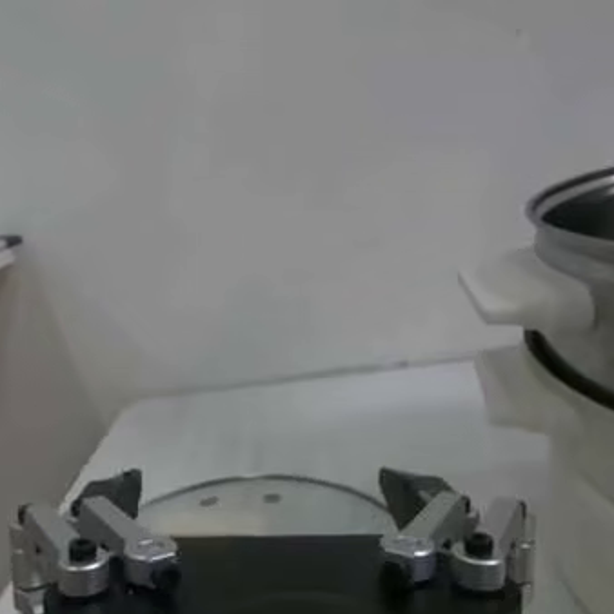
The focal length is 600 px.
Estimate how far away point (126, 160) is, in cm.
65.3
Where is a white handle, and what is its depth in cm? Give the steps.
Position in the image: (522, 293)
Edge pixels: (465, 289), (587, 289)
Size in the image = 587 - 465 = 122 px
Actual size ≈ 5.6 cm
Distance = focal length · actual size / size in the image = 600 · 5.6 / 122 = 27.5 cm
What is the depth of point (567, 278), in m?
0.270
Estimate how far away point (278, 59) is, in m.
0.591
